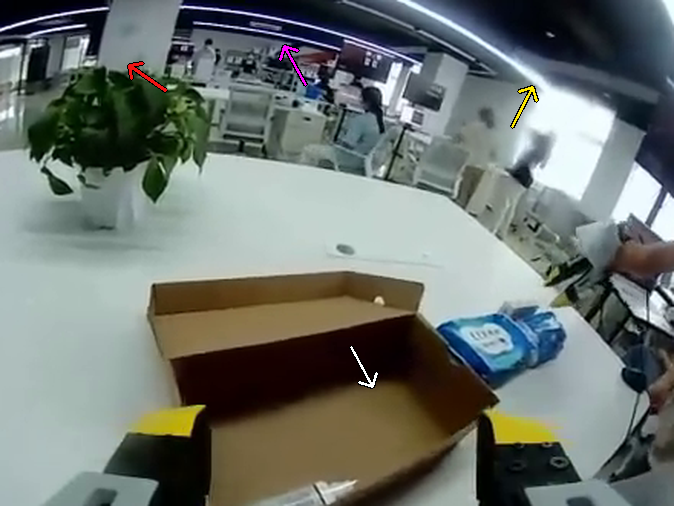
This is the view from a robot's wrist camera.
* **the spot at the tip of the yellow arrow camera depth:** 4.04 metres
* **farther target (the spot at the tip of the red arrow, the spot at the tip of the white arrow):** the spot at the tip of the red arrow
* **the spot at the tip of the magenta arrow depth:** 5.49 metres
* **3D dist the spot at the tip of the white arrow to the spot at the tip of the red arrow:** 5.62 metres
